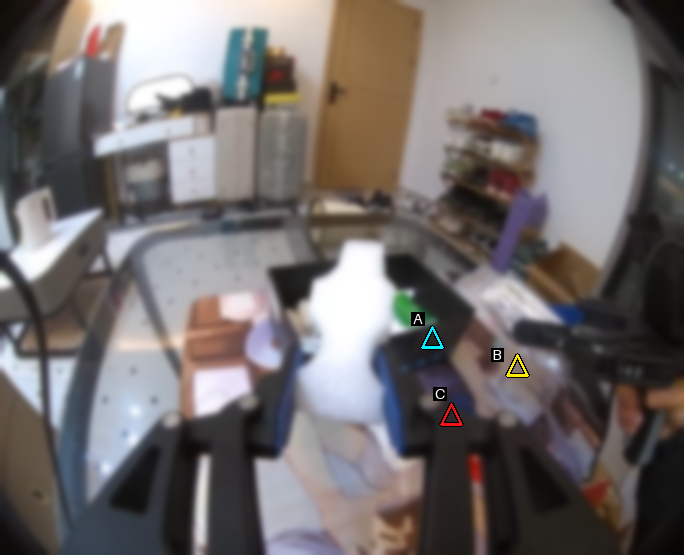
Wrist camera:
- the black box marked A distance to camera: 22.0 centimetres.
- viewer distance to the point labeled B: 27.2 centimetres.
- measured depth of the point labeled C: 7.0 centimetres.
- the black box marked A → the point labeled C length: 15.7 centimetres.
